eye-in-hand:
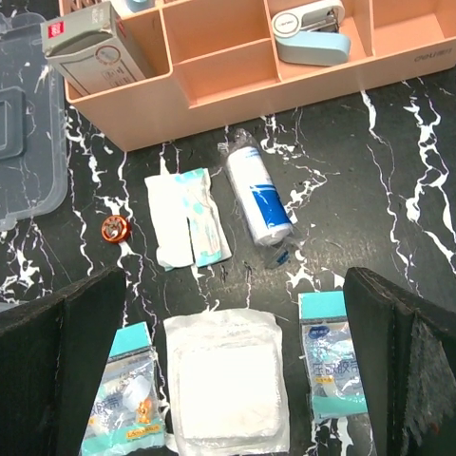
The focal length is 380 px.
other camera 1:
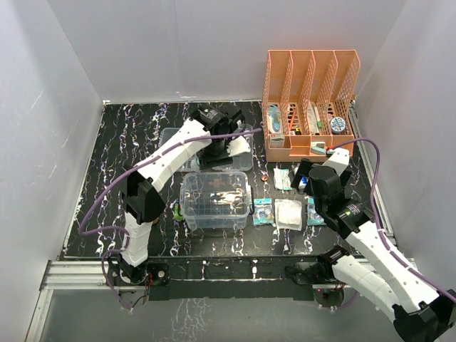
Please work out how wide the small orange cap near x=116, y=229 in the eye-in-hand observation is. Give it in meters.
0.028m.
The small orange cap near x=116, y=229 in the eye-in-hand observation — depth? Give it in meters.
0.338m.
